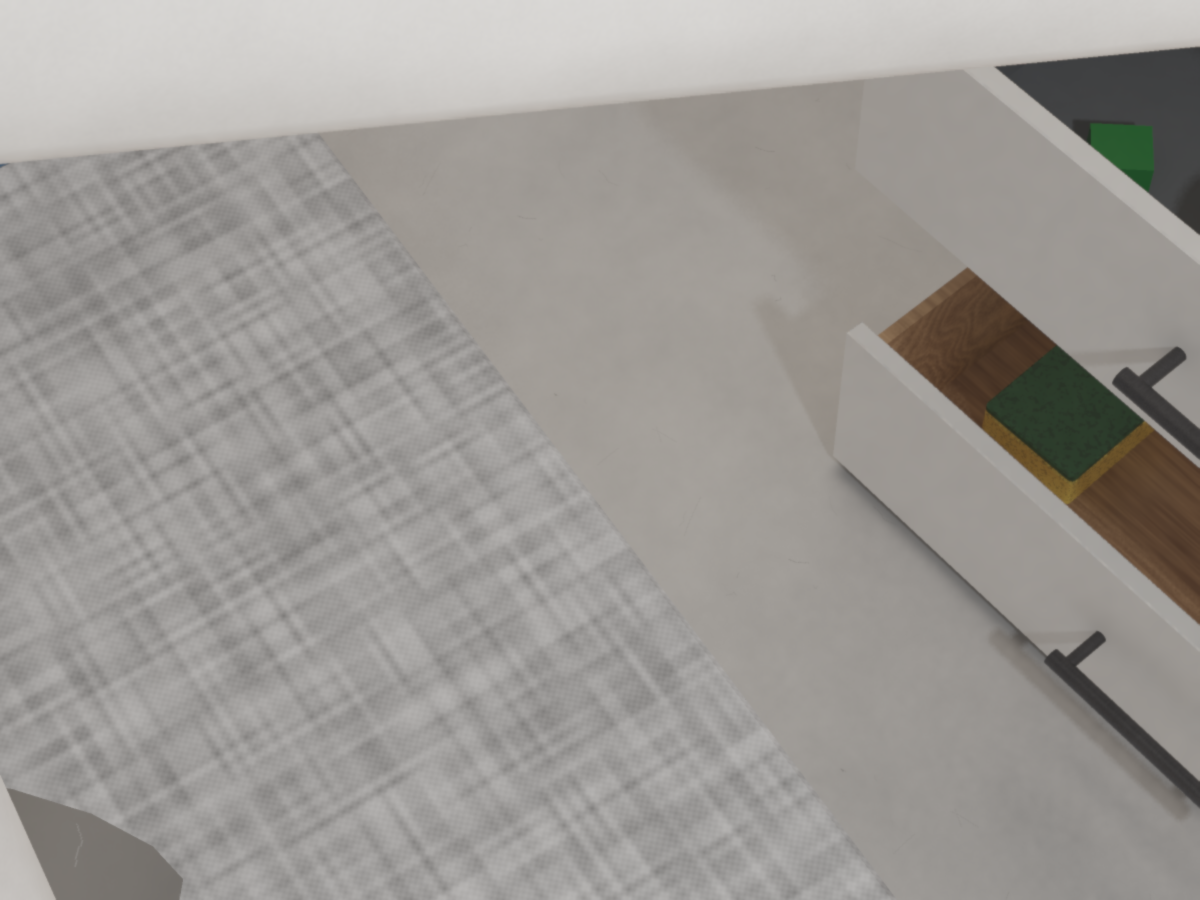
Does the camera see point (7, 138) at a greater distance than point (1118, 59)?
No.
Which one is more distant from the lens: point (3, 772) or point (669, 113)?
point (669, 113)
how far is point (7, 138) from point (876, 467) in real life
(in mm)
1294
